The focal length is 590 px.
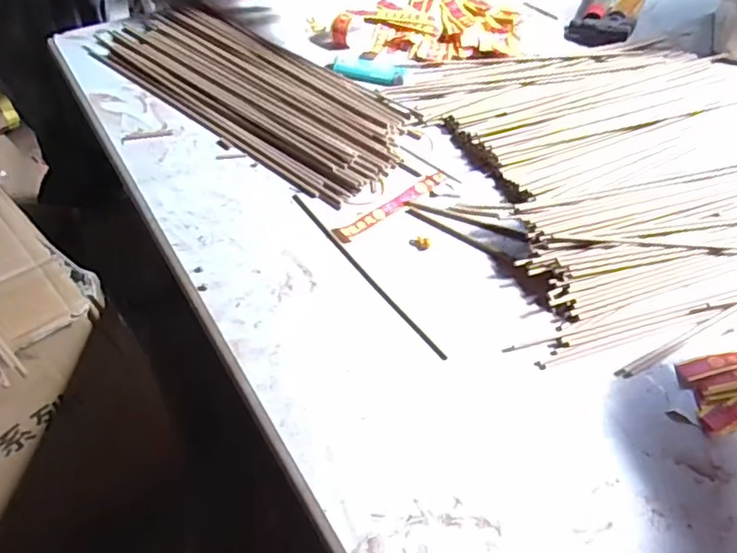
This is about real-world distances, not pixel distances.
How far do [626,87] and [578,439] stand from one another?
15.36 inches

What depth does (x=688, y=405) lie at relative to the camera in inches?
16.10

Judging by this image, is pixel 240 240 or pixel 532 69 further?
pixel 532 69

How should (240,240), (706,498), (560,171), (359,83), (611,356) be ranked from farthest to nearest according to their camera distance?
(359,83)
(560,171)
(240,240)
(611,356)
(706,498)

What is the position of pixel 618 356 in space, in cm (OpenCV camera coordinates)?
(18.2, 5.8, 42.9)

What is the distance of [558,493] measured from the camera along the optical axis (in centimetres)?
37.1

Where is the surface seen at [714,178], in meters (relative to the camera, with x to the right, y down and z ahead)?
(0.310, -0.087, 0.527)

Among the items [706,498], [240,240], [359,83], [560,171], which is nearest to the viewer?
[706,498]

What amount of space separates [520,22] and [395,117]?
0.773 feet

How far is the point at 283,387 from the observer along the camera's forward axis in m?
0.41

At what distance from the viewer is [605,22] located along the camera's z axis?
676 mm

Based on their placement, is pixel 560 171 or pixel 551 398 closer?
pixel 551 398

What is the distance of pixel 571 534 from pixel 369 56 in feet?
1.67

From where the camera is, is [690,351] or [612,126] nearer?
[690,351]

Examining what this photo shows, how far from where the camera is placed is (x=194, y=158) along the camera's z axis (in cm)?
53.7

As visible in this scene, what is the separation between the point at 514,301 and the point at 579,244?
6.9cm

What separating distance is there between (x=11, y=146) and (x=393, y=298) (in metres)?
0.99

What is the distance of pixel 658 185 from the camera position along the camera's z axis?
20.43 inches

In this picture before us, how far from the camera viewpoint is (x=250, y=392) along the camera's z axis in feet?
1.31

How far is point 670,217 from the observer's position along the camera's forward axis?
0.50 metres

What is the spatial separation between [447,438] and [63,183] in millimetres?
782

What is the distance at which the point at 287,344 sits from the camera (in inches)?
16.78

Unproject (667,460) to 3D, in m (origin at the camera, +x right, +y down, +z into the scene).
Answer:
(0.197, 0.121, 0.388)
